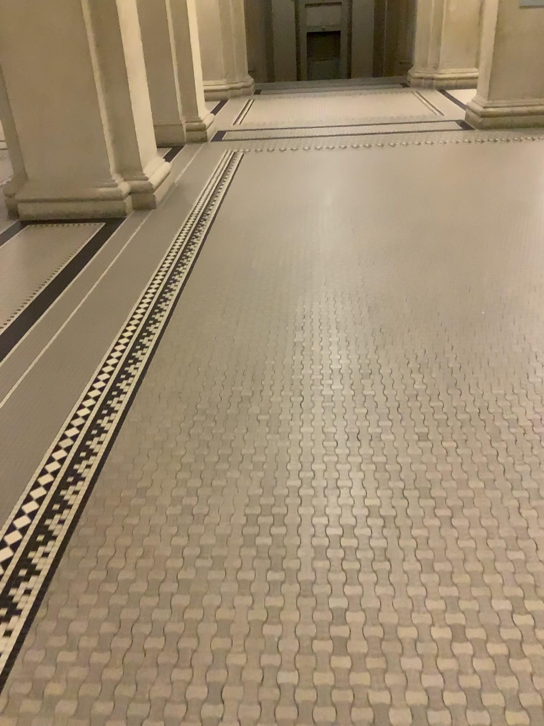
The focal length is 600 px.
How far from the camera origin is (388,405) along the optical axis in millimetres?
2244

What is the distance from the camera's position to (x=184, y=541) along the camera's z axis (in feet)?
5.59

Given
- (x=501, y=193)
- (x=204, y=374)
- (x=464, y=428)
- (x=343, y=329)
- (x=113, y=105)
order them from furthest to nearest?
1. (x=501, y=193)
2. (x=113, y=105)
3. (x=343, y=329)
4. (x=204, y=374)
5. (x=464, y=428)

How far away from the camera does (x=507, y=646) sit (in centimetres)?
138

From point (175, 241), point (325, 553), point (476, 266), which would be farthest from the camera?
point (175, 241)

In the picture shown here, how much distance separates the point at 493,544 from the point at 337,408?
77cm

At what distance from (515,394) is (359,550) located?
100cm

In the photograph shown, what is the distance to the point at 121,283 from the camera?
340cm

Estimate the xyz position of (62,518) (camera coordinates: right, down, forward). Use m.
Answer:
(-0.63, 0.49, 1.81)

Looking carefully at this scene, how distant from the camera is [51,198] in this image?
4.54 m

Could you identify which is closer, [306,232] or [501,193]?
[306,232]

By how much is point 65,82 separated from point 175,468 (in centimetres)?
329

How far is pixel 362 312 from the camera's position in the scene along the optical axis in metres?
2.94

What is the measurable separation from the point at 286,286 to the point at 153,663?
2.18 m

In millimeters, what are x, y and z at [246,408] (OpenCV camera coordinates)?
(-91, 200, 2266)

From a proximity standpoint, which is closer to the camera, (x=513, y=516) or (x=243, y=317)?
(x=513, y=516)

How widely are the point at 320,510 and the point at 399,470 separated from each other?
31 cm

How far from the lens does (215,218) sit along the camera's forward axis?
4371mm

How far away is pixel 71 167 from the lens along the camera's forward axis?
441cm

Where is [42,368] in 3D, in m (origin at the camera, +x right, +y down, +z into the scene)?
(-0.98, 0.06, 2.60)

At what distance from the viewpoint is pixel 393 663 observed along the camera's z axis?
136cm

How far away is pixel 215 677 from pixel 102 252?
120 inches

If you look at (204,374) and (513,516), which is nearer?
(513,516)
